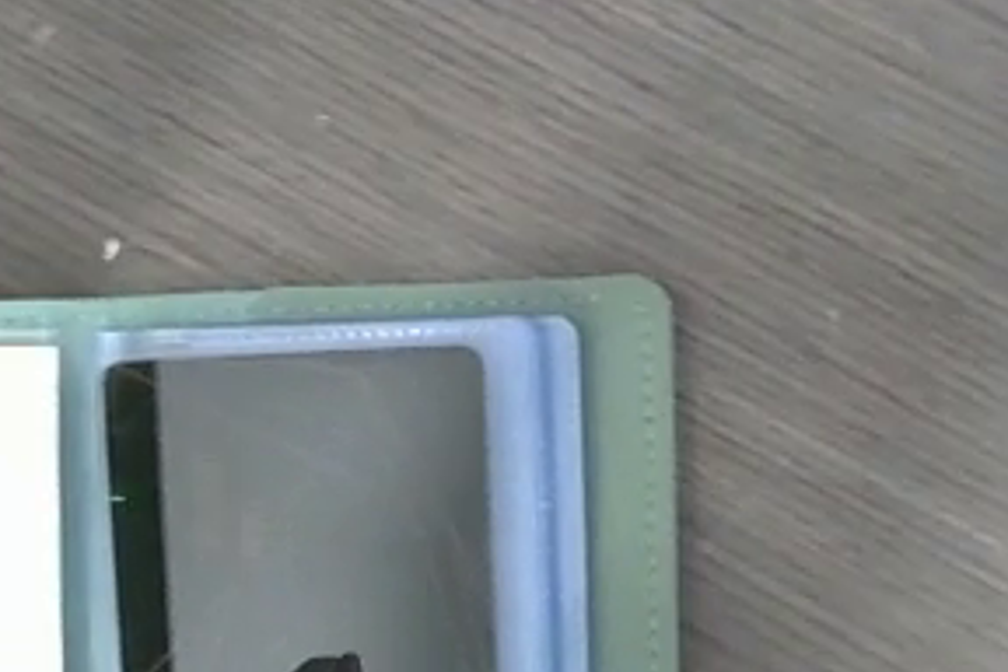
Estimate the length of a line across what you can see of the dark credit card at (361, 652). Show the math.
Physical size: about 5.3 cm
Edge pixels: (124, 663), (494, 647)
Size in the image = sqrt((494 - 124)^2 + (663 - 647)^2) = 370 px
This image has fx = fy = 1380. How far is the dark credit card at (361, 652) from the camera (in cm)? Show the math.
Depth = focal length * physical size / size in the image = 1380 * 5.3 / 370 = 19.8 cm
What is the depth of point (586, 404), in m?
0.194
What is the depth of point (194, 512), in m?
0.193
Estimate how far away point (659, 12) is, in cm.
19.1
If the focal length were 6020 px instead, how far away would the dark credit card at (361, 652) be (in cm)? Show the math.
Depth = focal length * physical size / size in the image = 6020 * 5.3 / 370 = 86.2 cm
